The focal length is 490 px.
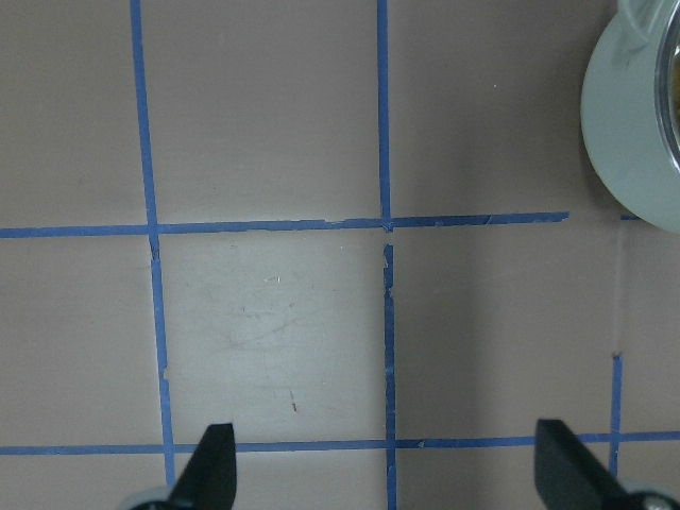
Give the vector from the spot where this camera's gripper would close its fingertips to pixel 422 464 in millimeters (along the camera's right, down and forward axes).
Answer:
(73, 167, 372)

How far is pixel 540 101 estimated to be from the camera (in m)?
0.48

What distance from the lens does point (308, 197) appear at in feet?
1.63

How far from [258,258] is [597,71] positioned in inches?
14.06

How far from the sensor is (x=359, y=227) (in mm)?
500

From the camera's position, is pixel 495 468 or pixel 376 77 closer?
pixel 376 77

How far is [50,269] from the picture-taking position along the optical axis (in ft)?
1.67

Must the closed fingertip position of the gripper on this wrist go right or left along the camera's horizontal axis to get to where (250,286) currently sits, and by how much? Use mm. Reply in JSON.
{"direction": "left", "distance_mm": 108}

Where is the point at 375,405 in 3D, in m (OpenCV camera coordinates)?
(0.035, 0.158, 0.524)

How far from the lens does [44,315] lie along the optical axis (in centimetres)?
51.5

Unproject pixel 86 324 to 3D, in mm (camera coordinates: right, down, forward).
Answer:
(-269, 71, 516)

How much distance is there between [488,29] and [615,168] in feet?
0.58

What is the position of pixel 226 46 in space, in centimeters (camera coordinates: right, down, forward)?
(-11.3, -20.5, 47.9)

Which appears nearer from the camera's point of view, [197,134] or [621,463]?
[197,134]

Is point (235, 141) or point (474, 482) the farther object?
point (474, 482)

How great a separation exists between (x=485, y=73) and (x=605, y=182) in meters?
0.15

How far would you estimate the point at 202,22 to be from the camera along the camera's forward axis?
47.6 cm

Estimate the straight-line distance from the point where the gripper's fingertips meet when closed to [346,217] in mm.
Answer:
352

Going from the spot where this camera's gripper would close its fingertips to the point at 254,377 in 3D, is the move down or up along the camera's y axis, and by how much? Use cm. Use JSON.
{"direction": "down", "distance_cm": 7.0}

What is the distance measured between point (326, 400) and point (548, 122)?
1.186ft

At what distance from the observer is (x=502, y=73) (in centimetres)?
47.9

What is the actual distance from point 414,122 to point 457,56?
2.91 inches

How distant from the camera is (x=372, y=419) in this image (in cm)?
52.6

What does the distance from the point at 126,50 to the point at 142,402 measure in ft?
1.18

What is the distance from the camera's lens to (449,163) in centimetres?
49.1
